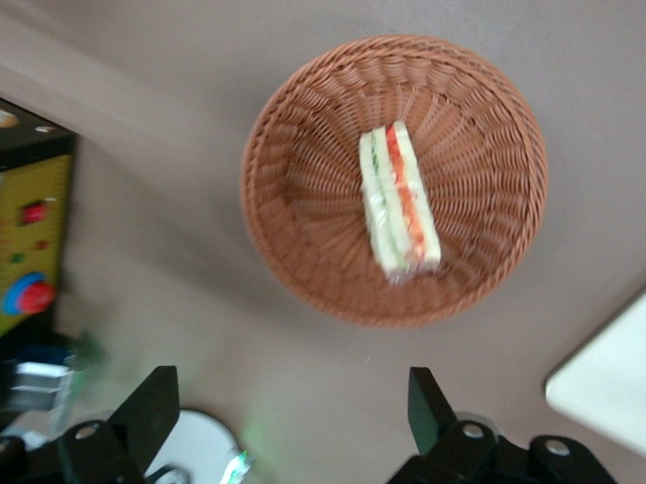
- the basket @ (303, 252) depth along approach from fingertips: 29.3 cm.
